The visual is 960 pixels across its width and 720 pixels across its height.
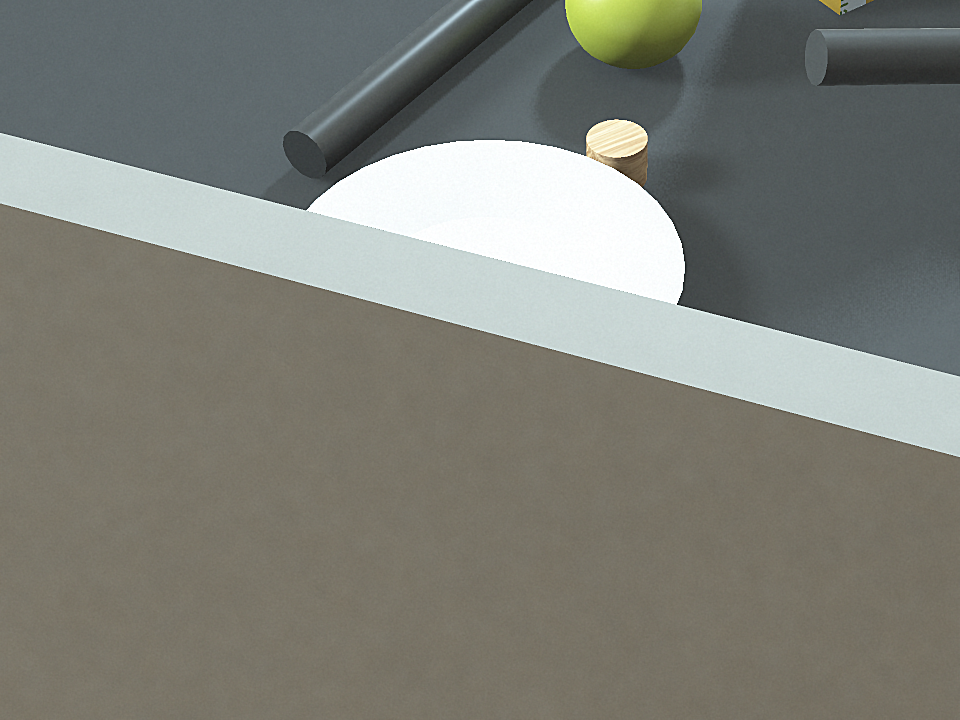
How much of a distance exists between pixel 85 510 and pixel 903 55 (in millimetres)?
499

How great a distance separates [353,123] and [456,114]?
5.8 centimetres

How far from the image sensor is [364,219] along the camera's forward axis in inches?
41.43

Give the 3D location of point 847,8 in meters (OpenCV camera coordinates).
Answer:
(0.175, -0.168, 1.169)

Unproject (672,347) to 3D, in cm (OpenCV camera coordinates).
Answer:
(3.6, -0.2, 45.3)

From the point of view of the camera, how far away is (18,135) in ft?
3.684

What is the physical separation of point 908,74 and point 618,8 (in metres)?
0.188

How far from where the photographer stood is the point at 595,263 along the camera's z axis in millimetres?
1035

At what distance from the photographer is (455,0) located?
1147 mm

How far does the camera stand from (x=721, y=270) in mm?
1037

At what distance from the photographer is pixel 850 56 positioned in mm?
945

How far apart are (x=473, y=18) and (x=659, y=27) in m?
0.091

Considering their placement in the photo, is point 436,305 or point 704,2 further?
point 704,2

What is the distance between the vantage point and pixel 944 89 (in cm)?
112.4

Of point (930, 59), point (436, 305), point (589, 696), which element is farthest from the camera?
point (930, 59)

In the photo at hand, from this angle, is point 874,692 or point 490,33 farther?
point 490,33

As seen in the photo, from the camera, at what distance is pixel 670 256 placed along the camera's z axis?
40.13 inches
